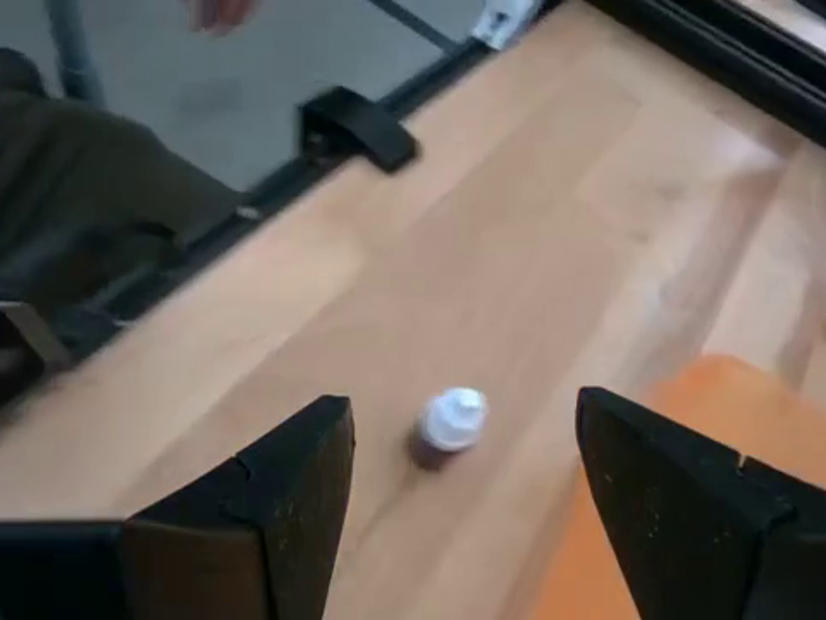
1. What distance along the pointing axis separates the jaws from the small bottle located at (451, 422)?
4.6 cm in the pointing direction.
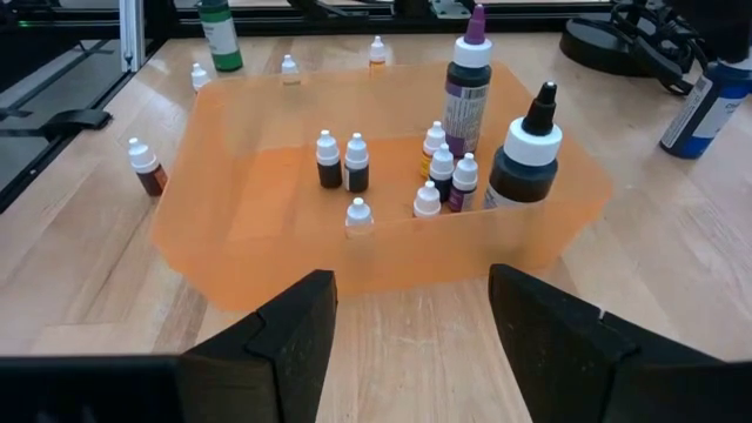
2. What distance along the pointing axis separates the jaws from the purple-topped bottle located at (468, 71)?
20.2 cm in the pointing direction.
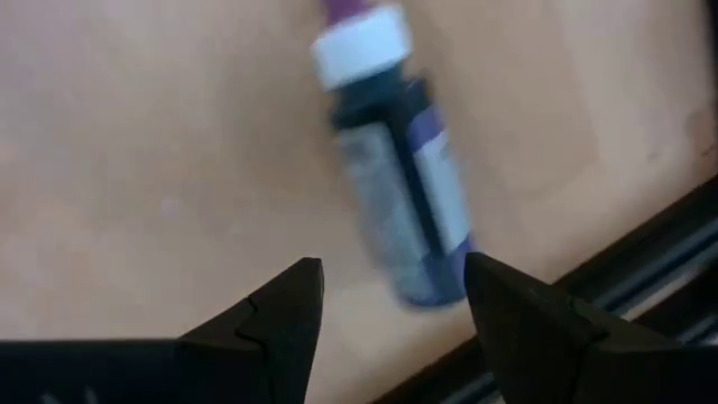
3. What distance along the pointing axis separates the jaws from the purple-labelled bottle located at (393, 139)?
0.8 cm in the pointing direction.
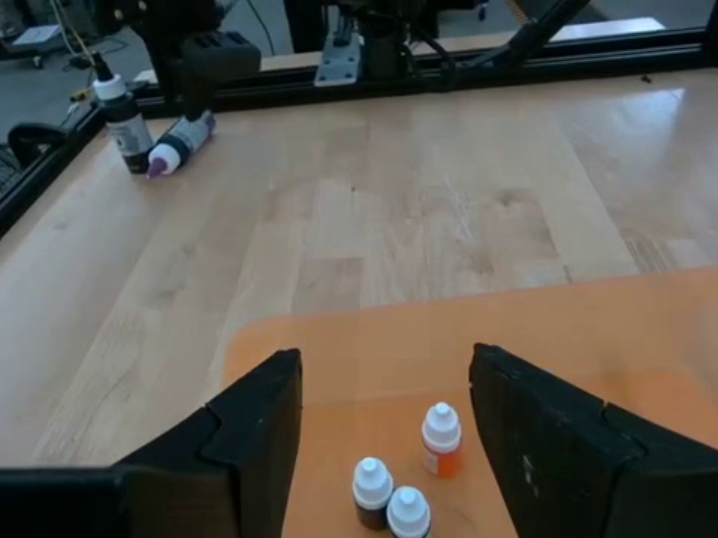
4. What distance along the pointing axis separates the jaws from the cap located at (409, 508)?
5.3 cm in the pointing direction.
